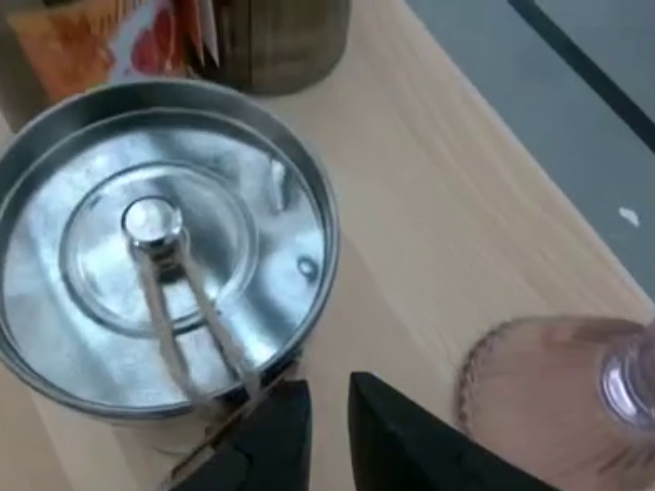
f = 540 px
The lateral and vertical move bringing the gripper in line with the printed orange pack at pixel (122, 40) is 5.7 centimeters left and 7.3 centimeters up.
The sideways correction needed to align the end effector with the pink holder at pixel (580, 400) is 7.6 centimeters right.
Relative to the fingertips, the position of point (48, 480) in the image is lower.
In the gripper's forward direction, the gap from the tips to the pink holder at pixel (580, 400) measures 3.5 centimeters.
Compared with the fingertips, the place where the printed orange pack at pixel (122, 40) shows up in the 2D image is higher.
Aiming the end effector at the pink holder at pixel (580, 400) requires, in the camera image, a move down.
